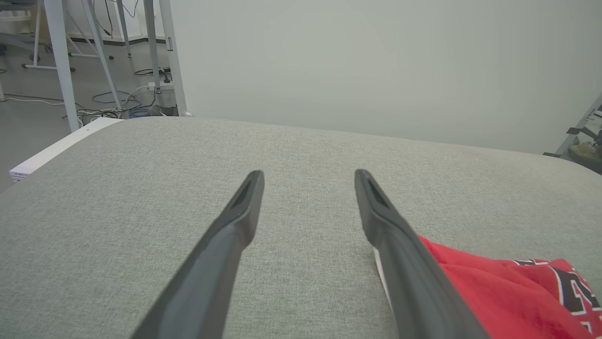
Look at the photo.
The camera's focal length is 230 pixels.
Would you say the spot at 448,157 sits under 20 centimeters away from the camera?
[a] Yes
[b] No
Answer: b
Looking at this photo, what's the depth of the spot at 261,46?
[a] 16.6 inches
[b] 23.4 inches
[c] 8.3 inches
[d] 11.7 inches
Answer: b
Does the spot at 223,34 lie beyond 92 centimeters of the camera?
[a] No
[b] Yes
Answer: a
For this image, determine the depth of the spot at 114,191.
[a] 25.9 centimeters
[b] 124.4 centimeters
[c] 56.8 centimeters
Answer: a
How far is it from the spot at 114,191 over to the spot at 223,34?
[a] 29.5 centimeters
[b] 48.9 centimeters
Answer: b
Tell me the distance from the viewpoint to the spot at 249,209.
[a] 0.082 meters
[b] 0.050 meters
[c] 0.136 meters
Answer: a
